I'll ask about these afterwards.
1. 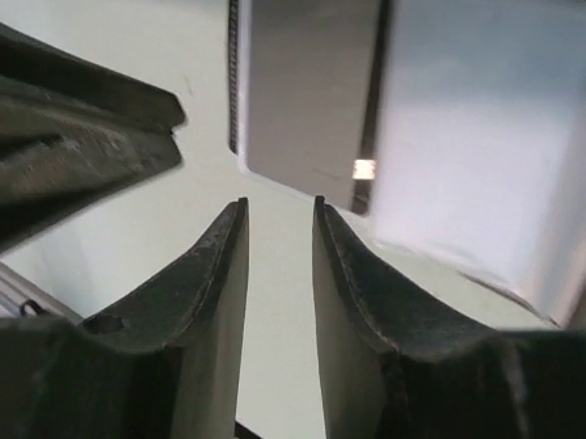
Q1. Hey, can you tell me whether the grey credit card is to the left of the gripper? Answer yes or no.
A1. No.

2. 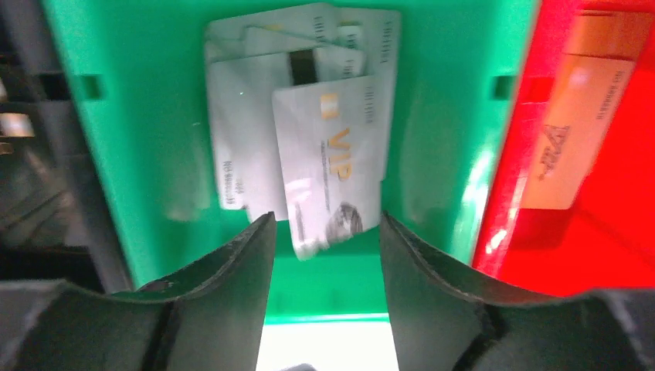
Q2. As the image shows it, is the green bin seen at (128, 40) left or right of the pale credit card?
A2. left

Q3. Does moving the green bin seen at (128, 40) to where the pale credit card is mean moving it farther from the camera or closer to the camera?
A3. farther

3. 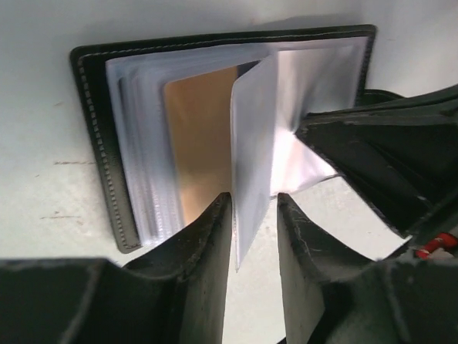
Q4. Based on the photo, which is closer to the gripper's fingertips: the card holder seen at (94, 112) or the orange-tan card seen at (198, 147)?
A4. orange-tan card

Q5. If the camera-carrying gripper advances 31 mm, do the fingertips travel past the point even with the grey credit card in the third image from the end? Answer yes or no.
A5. No.

